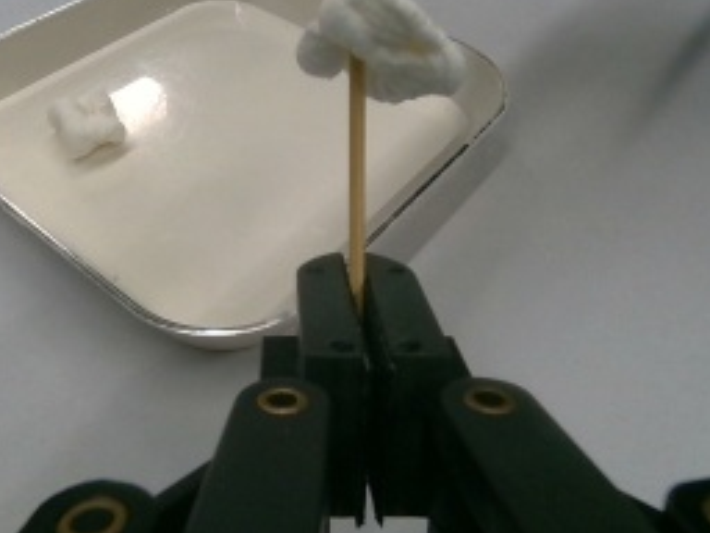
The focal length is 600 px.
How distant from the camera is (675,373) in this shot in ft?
0.534

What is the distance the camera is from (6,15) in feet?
0.772

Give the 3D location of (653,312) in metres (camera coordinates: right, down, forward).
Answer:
(0.081, 0.013, 0.175)

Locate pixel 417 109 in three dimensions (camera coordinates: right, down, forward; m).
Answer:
(0.021, -0.056, 0.218)

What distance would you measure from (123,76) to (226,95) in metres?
0.040

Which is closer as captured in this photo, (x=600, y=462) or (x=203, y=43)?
(x=600, y=462)

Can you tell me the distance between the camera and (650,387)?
159 mm

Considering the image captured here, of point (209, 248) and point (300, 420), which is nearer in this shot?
point (300, 420)

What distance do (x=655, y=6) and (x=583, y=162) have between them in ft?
0.417

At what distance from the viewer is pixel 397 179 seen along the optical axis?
195mm

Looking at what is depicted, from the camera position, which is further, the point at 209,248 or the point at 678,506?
the point at 209,248

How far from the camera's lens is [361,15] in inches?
3.22

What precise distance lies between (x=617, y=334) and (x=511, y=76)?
11.9 cm

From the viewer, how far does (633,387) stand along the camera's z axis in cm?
15.9

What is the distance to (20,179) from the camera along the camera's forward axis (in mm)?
176

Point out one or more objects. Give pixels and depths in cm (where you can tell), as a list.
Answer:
- thin wooden skewer (359, 173)
- shallow silver tray (18, 215): 14.6 cm

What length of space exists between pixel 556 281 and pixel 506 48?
122 mm

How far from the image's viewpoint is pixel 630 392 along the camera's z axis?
157 mm
